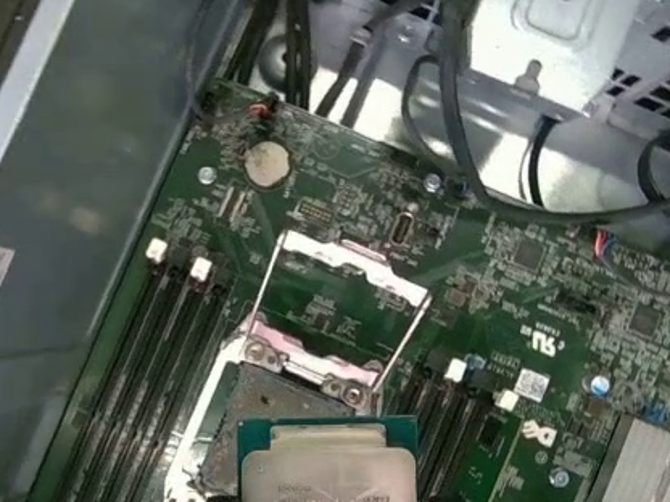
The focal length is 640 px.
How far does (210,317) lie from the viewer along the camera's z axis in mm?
276

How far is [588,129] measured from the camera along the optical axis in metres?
0.311

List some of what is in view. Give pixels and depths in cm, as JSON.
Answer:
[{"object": "cpu cover", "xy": [355, 256], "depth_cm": 28.5}]

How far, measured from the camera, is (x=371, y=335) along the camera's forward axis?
0.283m

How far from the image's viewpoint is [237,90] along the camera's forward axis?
0.955 feet

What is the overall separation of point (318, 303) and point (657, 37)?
0.168 metres

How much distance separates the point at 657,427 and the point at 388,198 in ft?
0.500

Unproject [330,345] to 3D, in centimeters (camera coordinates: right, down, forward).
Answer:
(-0.2, 4.2, 28.1)

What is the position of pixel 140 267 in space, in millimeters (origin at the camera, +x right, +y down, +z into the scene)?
(-87, 8, 280)

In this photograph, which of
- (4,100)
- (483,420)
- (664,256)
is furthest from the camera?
(664,256)

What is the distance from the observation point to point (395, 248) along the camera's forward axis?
28.7cm

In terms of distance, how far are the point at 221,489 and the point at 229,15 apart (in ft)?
0.687

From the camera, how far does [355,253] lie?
11.23 inches

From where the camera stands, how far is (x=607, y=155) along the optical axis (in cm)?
31.0

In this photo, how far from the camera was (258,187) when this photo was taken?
0.941 feet

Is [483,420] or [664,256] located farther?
[664,256]

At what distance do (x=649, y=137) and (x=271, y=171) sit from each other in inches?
7.18
